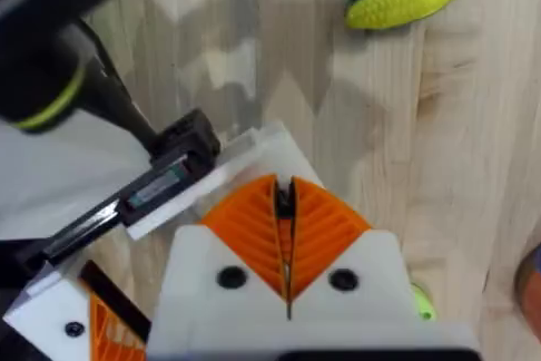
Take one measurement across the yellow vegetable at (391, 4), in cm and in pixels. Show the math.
Actual size ≈ 7.5 cm
Opposite edges: (345, 4), (448, 4)
Size in pixels = 448 - 345 = 103 px
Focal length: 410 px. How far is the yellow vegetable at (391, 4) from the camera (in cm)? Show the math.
Distance from the camera = focal length * actual size / size in pixels = 410 * 7.5 / 103 = 29.9 cm
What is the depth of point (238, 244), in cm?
15.6
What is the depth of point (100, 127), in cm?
16.0
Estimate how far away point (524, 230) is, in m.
0.400
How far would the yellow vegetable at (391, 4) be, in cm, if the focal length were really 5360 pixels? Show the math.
Distance from the camera = focal length * actual size / size in pixels = 5360 * 7.5 / 103 = 390.3 cm
